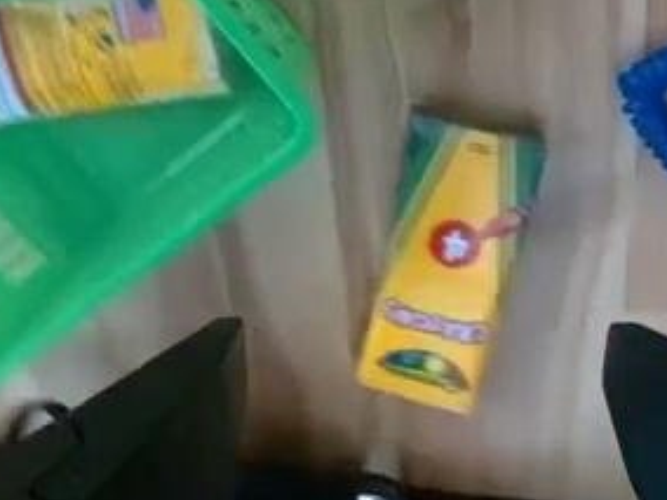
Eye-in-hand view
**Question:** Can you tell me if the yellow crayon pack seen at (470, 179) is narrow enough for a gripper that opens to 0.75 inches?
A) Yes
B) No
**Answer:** B

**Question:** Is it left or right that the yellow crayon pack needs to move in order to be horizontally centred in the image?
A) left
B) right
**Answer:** A

